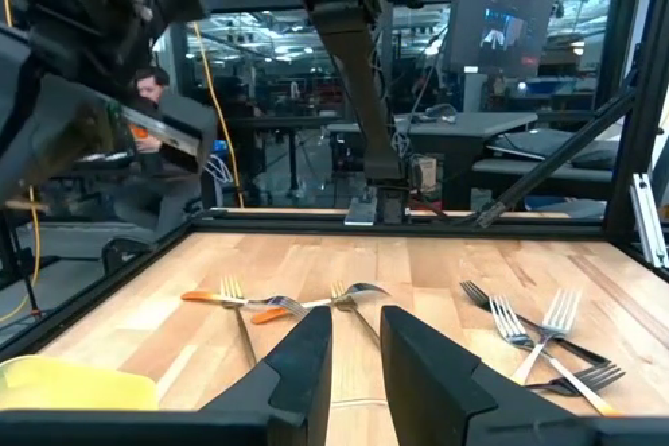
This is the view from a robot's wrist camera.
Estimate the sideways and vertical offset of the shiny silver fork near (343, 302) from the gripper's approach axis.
25 mm right, 184 mm down.
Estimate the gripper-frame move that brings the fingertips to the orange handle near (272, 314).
58 mm left, 186 mm down, 343 mm forward.
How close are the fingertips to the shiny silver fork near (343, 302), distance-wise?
416 mm.
